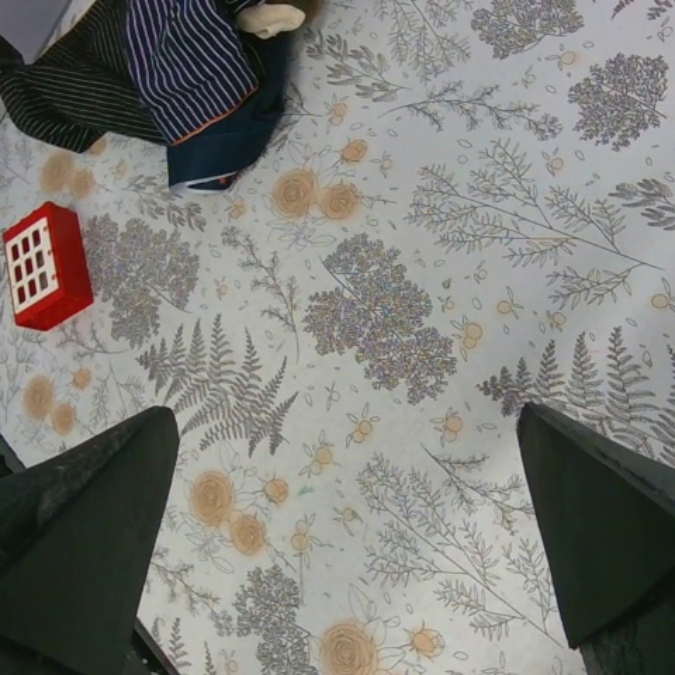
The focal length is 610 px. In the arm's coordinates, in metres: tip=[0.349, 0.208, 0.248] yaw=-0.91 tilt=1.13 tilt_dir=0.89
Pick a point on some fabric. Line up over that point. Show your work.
Fabric: pixel (193, 73)
Going straight down, the gripper lands at: (524, 448)
Error right in the image ≈ -0.205 m
Error up in the image ≈ 0.268 m
Image right, in the arm's axes = (cos(yaw), sin(yaw)) = (cos(-0.91), sin(-0.91)) = (0.614, -0.790)
Image up, in the arm's axes = (-sin(yaw), cos(yaw)) = (0.790, 0.614)
Move = error right × image right + error up × image up = -0.205 × (0.614, -0.790) + 0.268 × (0.790, 0.614) = (0.086, 0.327) m
Goal = tip + move = (0.349, 0.208) + (0.086, 0.327) = (0.435, 0.535) m
Length of the move = √(0.086² + 0.327²) = 0.338 m
Lined up before the move (within 0.02 m)? 0.338 ≥ 0.02, so no
